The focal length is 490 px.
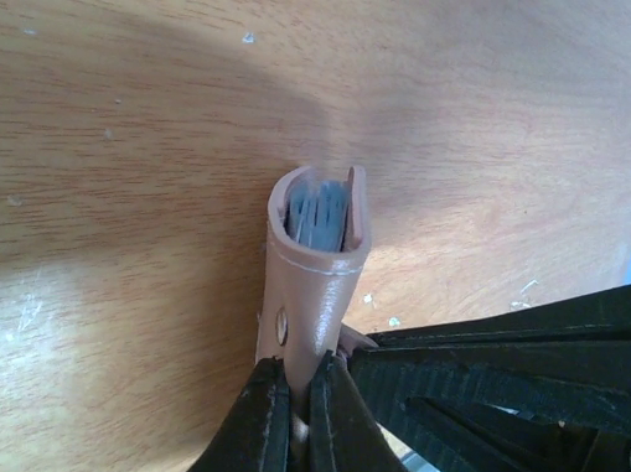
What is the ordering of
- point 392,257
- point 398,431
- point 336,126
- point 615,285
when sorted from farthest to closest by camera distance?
point 615,285
point 392,257
point 336,126
point 398,431

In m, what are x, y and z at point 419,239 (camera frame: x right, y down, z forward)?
(0.046, 0.001, 0.219)

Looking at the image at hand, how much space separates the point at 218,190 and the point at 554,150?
0.255 meters

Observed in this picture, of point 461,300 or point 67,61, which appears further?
point 461,300

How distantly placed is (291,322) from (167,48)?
0.229ft

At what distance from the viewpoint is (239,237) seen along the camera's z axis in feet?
0.465

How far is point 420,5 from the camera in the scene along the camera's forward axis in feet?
0.550

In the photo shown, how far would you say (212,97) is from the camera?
0.394ft

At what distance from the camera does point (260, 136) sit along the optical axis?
0.135 metres

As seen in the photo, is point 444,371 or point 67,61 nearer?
point 67,61

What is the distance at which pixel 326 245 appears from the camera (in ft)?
0.342

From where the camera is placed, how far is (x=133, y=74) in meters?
0.104

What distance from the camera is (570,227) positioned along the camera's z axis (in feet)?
1.270

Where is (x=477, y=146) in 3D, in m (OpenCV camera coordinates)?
(0.077, -0.043, 0.232)

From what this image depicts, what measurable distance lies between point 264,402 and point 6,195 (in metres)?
0.066

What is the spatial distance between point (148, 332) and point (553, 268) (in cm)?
34.8

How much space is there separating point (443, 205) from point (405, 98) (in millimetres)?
64

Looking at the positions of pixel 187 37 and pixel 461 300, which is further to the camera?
pixel 461 300

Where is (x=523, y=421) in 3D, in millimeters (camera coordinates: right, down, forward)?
(59, 52, 141)

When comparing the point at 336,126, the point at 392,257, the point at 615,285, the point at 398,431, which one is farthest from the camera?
the point at 615,285

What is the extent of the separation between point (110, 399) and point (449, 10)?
0.571 ft

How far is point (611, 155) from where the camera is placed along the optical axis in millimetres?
411

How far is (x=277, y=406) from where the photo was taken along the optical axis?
0.253ft
